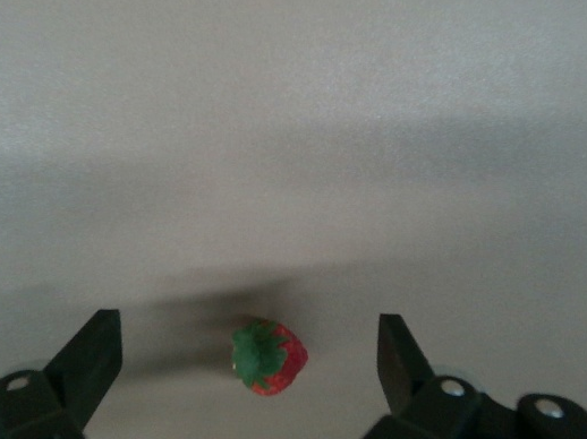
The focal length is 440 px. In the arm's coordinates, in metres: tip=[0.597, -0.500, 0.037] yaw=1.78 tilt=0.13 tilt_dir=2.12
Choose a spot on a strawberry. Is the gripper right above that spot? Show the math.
Strawberry: pixel (270, 354)
Where the gripper would land: (244, 302)
Gap right in the picture ≈ 0.009 m
Gap up in the picture ≈ -0.015 m
Picture right, in the arm's axes = (cos(yaw), sin(yaw)) = (cos(1.78), sin(1.78)) = (-0.208, 0.978)
Picture up, in the arm's axes = (-sin(yaw), cos(yaw)) = (-0.978, -0.208)
Move = gap right × picture right + gap up × picture up = 0.009 × (-0.208, 0.978) + (-0.015) × (-0.978, -0.208) = (0.013, 0.012) m
Target = tip + move = (0.597, -0.500) + (0.013, 0.012) = (0.610, -0.488) m
Distance to move = √(0.013² + 0.012²) = 0.018 m
Lined up (within 0.02 m)? 0.018 < 0.02, so yes
